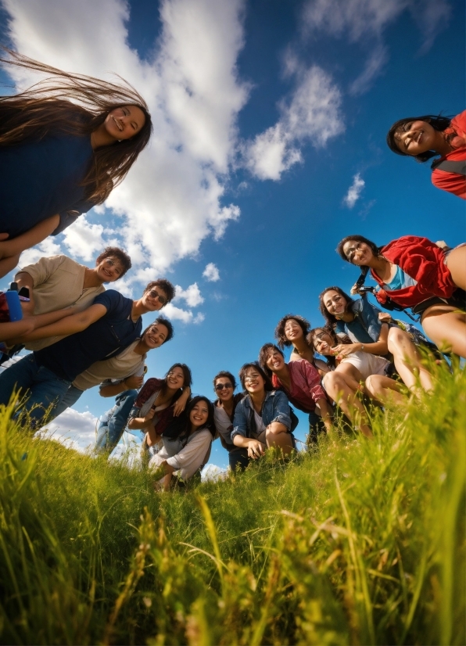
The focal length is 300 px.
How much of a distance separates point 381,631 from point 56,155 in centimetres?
307

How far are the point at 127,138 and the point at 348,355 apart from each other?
3.76 m

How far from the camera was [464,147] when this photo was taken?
2.51m

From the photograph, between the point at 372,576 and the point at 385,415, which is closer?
the point at 372,576

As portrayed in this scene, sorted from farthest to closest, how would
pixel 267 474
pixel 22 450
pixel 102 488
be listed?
pixel 267 474, pixel 102 488, pixel 22 450

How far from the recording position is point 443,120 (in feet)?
9.56

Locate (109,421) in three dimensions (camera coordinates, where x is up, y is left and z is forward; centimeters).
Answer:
(-169, 214, 518)

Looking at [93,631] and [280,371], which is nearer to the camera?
[93,631]

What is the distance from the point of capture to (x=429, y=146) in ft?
9.29

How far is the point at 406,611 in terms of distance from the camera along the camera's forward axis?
2.07ft

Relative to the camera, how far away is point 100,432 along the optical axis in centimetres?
510

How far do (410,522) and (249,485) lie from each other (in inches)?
98.3

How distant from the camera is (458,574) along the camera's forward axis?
0.54m

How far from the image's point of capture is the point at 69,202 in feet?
8.55

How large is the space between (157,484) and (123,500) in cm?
193

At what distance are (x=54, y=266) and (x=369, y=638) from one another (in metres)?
3.89

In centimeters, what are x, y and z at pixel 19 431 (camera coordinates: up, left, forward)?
(-79, 155, 218)

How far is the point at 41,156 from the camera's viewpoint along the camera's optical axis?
224cm

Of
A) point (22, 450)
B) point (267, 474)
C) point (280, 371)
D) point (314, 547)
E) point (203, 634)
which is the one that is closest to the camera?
point (203, 634)

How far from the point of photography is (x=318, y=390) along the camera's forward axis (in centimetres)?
461

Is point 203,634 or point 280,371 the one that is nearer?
point 203,634

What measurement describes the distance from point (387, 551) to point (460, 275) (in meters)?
1.74

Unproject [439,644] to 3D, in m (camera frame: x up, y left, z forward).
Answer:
(-0.58, -0.38, 0.55)
